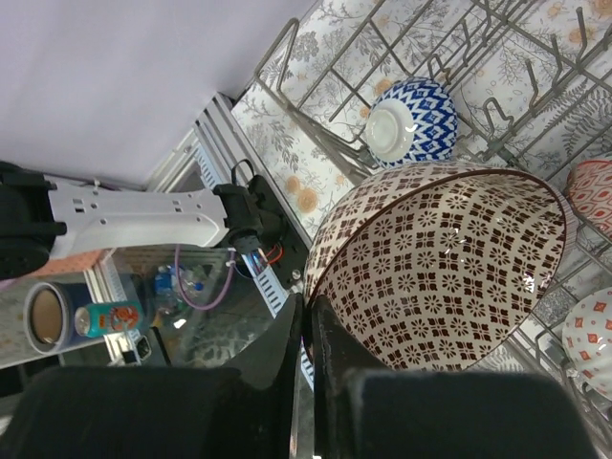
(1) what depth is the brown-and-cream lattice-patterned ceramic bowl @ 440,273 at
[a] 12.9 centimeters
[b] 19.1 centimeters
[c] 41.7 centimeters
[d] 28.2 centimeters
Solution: b
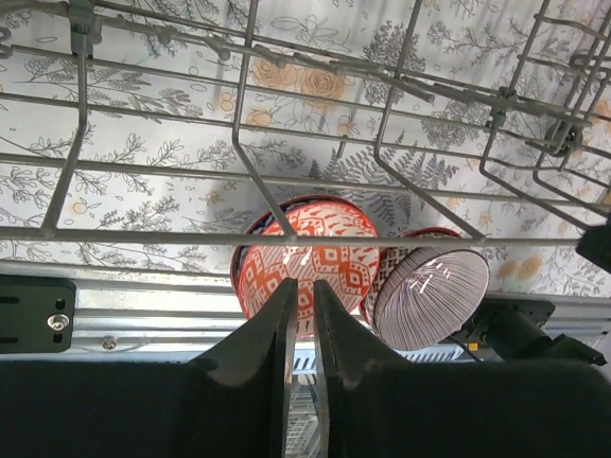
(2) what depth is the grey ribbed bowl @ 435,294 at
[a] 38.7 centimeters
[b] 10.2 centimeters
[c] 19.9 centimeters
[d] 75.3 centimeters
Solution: a
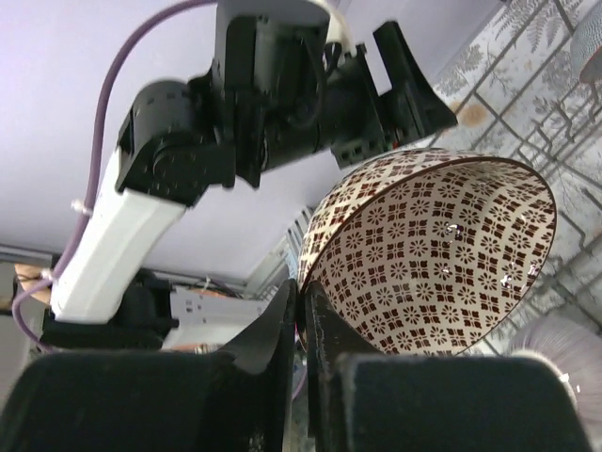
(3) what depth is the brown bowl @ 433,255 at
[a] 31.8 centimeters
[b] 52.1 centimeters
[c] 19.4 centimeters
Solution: c
